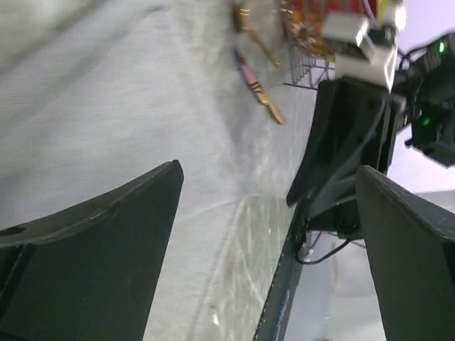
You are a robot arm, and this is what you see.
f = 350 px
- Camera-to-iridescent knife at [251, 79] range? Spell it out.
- four hundred thirty-four millimetres
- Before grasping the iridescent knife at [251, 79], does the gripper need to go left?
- yes
